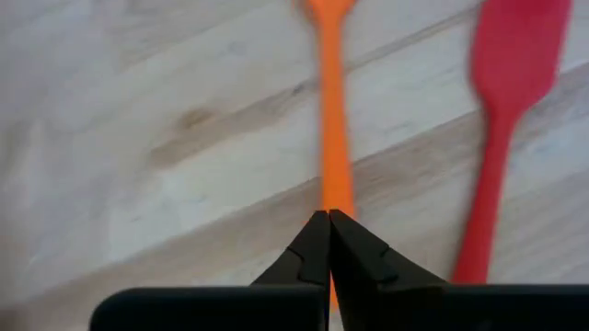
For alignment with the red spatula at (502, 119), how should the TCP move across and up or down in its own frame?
right: 3.4 inches / up: 1.2 inches

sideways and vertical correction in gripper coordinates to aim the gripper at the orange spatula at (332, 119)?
right: 0.3 inches / up: 1.1 inches

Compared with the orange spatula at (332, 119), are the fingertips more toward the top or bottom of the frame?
bottom

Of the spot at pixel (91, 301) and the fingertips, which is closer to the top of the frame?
the fingertips

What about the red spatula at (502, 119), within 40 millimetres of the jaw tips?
nope

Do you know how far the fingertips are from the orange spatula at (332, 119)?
2.3 inches

